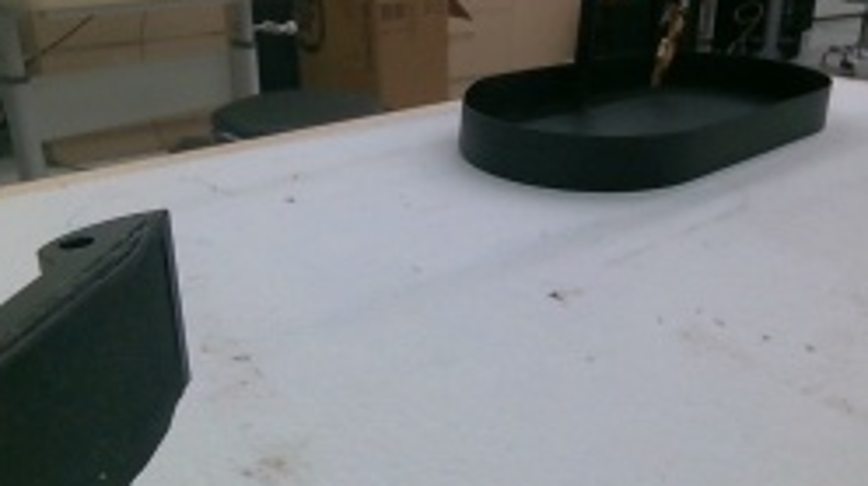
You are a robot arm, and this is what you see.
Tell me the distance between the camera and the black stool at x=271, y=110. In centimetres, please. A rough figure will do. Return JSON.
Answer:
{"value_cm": 131}
